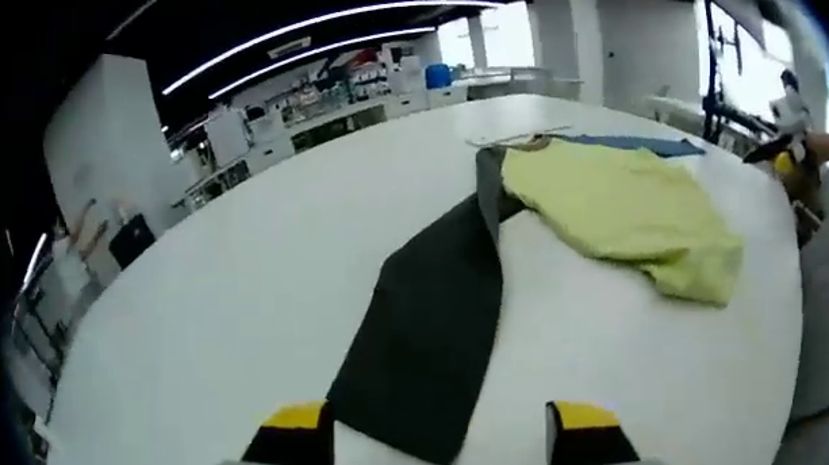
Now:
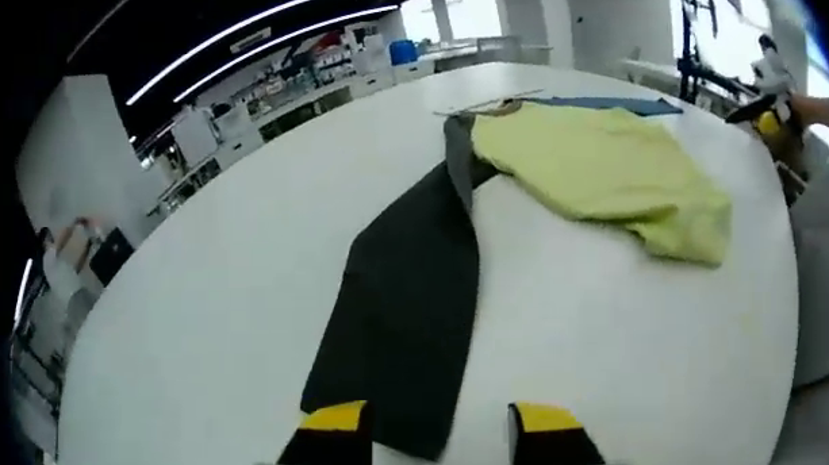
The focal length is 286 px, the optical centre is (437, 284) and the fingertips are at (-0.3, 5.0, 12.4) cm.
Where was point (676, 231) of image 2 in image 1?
[687, 271]
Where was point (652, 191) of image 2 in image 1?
[669, 231]
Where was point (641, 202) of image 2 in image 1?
[657, 243]
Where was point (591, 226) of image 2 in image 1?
[607, 265]
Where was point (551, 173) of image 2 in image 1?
[574, 210]
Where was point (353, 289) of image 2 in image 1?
[382, 305]
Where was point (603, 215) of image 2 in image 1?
[620, 255]
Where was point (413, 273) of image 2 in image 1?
[440, 298]
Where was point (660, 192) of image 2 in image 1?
[676, 233]
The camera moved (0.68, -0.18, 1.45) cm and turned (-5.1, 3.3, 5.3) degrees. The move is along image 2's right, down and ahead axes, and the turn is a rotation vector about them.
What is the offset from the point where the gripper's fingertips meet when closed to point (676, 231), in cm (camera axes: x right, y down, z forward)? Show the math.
Same point in image 1: (687, 271)
Lens distortion: too large to triangulate
Depth by eye ≈ 15.7 cm
Right of the camera ≈ 18.1 cm
Down from the camera ≈ -4.0 cm
From the fingertips = (right, down, depth) − fingertips = (18.1, -4.0, 15.7) − (-0.3, 5.0, 12.4) = (18.4, -9.0, 3.3) cm
Between the fingers? no
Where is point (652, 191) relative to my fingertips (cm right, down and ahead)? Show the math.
Same point in image 1: (669, 231)
Lens distortion: too large to triangulate
Depth by eye ≈ 20.3 cm
Right of the camera ≈ 20.3 cm
Down from the camera ≈ -8.8 cm
From the fingertips = (right, down, depth) − fingertips = (20.3, -8.8, 20.3) − (-0.3, 5.0, 12.4) = (20.6, -13.8, 7.9) cm
Between the fingers? no
